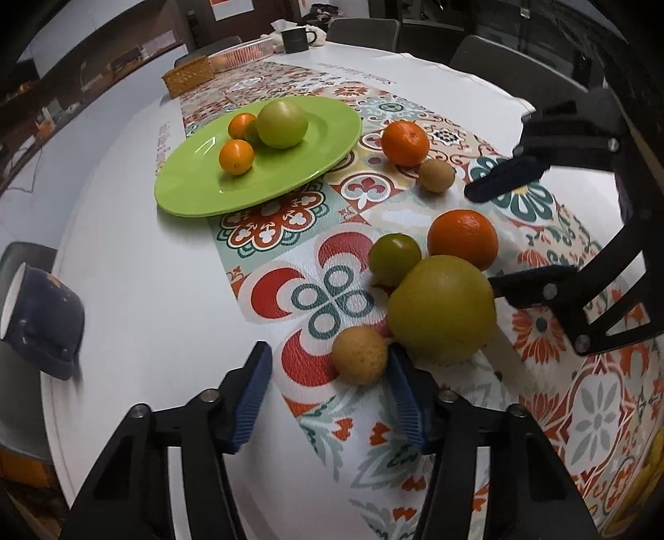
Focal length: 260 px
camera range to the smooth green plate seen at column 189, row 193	0.194 metres
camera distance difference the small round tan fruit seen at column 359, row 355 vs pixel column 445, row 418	0.038 metres
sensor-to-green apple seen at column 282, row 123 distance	0.187 metres
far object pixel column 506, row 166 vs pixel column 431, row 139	pixel column 431, row 139
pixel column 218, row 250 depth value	0.174 metres
